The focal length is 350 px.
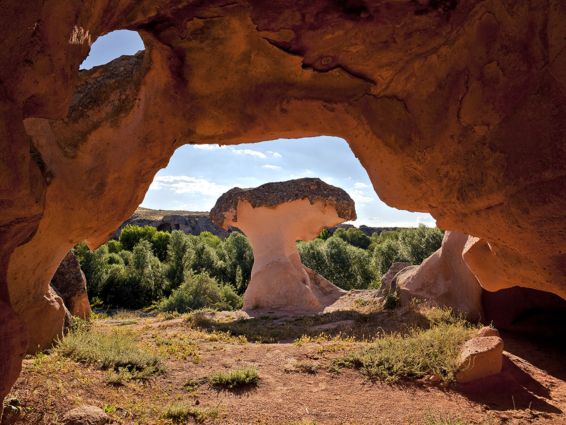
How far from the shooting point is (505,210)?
235 cm

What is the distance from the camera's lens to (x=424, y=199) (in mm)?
3062

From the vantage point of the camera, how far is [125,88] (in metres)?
3.18

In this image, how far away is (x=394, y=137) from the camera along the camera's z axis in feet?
9.41

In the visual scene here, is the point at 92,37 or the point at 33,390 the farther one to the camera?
the point at 33,390

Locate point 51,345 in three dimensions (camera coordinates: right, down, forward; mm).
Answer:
(-2630, 1508, 3968)

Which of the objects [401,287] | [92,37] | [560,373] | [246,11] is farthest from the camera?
[401,287]

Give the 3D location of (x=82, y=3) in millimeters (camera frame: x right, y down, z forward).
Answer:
(-961, -1000, 1673)

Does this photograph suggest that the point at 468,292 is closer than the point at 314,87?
No

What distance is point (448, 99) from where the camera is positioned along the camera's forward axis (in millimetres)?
2461

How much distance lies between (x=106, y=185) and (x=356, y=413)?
3.19 m

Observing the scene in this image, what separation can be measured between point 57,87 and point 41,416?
2386mm

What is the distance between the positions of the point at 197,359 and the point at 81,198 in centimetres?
245

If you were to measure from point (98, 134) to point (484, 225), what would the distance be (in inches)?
134

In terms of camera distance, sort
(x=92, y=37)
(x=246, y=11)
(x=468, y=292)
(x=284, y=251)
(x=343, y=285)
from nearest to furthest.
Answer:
(x=92, y=37) < (x=246, y=11) < (x=468, y=292) < (x=284, y=251) < (x=343, y=285)

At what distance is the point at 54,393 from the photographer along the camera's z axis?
9.22 ft

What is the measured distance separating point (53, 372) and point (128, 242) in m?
22.1

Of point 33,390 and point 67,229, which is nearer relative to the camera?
point 33,390

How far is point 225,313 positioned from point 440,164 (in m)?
7.17

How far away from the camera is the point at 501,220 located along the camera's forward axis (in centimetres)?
244

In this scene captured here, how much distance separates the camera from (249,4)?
2398 mm

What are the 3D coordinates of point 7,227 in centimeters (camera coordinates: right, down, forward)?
(-135, 7, 172)

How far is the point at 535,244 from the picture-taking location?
7.94ft
